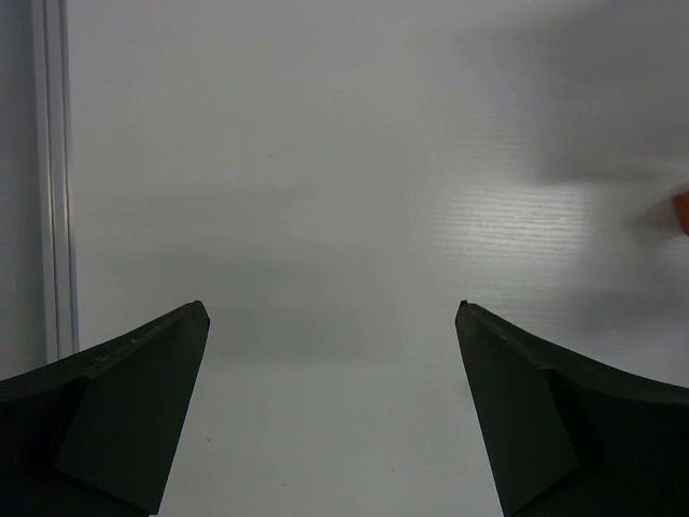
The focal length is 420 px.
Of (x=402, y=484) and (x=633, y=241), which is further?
(x=402, y=484)

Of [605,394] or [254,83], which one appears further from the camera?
[254,83]

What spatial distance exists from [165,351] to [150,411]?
0.016 m

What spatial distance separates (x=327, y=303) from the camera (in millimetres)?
314

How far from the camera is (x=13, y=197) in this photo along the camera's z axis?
0.329 m

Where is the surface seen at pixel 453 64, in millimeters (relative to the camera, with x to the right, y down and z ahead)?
(73, -136, 292)

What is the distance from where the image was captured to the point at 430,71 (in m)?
0.294

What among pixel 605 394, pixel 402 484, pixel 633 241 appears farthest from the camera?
pixel 402 484

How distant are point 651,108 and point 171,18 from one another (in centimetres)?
34.4

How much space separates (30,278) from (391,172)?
0.298m

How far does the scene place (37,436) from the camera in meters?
0.069

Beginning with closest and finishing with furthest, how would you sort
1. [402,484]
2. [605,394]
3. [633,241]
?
[605,394]
[633,241]
[402,484]

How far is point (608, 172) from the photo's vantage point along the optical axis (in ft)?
0.949

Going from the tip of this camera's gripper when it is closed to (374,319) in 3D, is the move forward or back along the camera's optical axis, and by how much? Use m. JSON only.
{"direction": "forward", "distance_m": 0.163}

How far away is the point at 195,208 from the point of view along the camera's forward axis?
317mm

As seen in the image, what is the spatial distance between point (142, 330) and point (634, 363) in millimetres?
324

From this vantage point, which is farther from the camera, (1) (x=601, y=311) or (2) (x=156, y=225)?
(2) (x=156, y=225)

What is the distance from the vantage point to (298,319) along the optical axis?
317 millimetres

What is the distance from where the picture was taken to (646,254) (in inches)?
11.49

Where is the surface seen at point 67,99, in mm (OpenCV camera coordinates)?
(-214, -121, 318)

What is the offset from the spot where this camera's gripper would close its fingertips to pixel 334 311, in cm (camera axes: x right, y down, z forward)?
(-0.4, 2.1, 16.5)

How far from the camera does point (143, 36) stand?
1.014 ft

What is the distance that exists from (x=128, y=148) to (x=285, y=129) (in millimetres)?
122

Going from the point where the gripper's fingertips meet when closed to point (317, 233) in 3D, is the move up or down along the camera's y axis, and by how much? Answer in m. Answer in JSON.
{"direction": "up", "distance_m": 0.038}

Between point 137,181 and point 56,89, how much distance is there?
94mm

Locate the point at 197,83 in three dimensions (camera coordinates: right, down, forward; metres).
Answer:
(-0.111, -0.129, 0.309)

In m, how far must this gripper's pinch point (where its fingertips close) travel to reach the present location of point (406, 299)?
0.167
